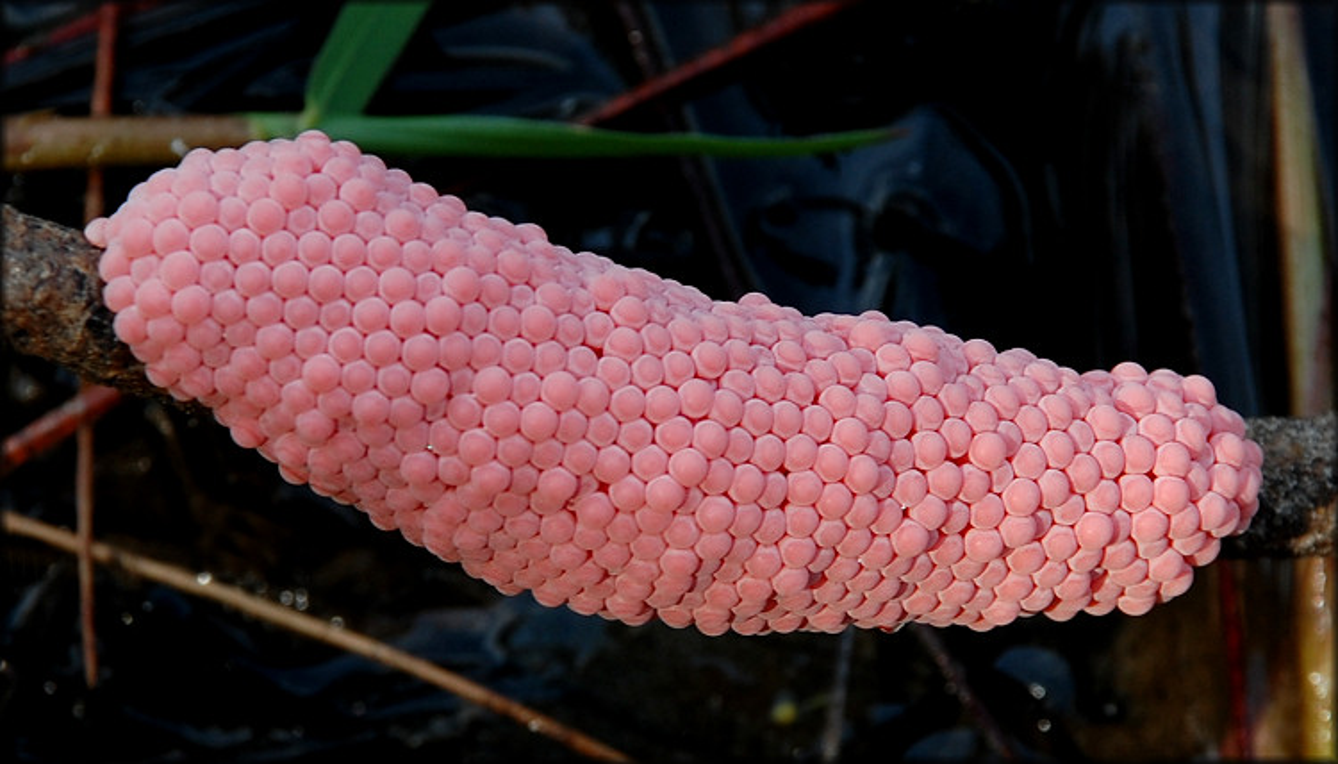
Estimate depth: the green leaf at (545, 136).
13.3 cm

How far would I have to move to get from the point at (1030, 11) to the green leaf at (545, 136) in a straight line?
4.7 cm

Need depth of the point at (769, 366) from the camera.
10.3 cm

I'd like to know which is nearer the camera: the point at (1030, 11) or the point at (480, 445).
the point at (480, 445)

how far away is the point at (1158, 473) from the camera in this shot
10.5 cm

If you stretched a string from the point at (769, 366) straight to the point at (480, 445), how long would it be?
1.4 cm

